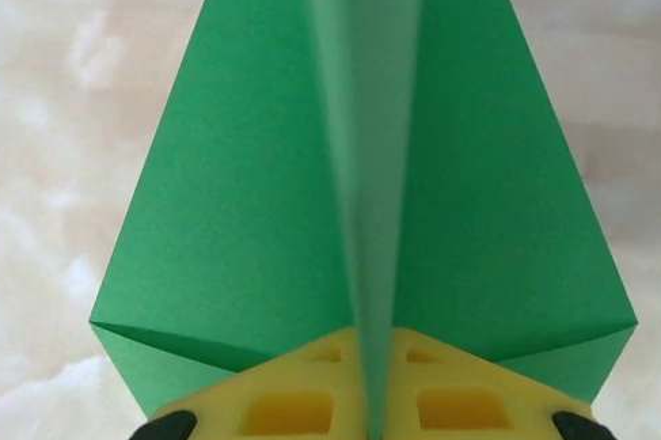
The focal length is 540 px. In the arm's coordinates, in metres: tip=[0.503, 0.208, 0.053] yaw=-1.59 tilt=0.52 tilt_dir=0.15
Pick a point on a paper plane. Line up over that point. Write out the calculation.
Paper plane: pixel (494, 188)
Where the gripper would land: (390, 307)
Offset right in the picture ≈ 0.020 m
Offset up in the picture ≈ 0.029 m
Picture right, in the arm's axes = (cos(yaw), sin(yaw)) = (cos(-1.59), sin(-1.59)) = (-0.019, -1.000)
Picture up, in the arm's axes = (-sin(yaw), cos(yaw)) = (1.000, -0.019)
Move = offset right × picture right + offset up × picture up = 0.020 × (-0.019, -1.000) + 0.029 × (1.000, -0.019) = (0.029, -0.021) m
New position = tip + move = (0.503, 0.208) + (0.029, -0.021) = (0.532, 0.187) m
Length of the move = √(0.029² + (-0.021)²) = 0.036 m
Already lined up (within 0.02 m)? 0.036 ≥ 0.02, so no
